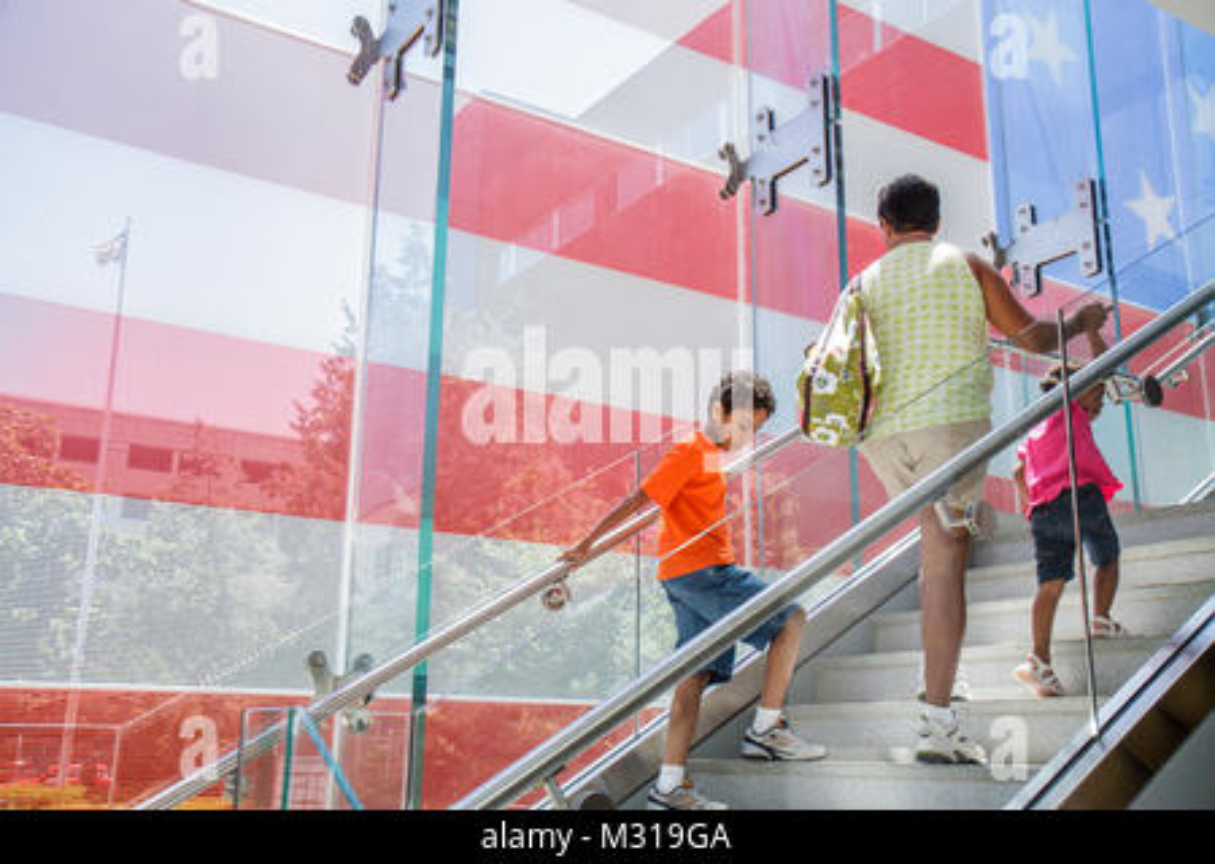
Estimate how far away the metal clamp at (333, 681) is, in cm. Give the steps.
Endpoints: (362, 653), (361, 732)
Actual size ≈ 23.6 cm
Size in the image = sqrt((362 - 361)^2 + (732 - 653)^2) = 79 px
Focal length ≈ 1150 px
Depth = focal length * actual size / size in the image = 1150 * 23.6 / 79 = 343.5 cm
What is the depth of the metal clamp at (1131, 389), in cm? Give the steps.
Endpoints: (1106, 390), (1164, 390)
Actual size ≈ 16.0 cm
Size in the image = 1164 - 1106 = 58 px
Depth = focal length * actual size / size in the image = 1150 * 16.0 / 58 = 317.2 cm
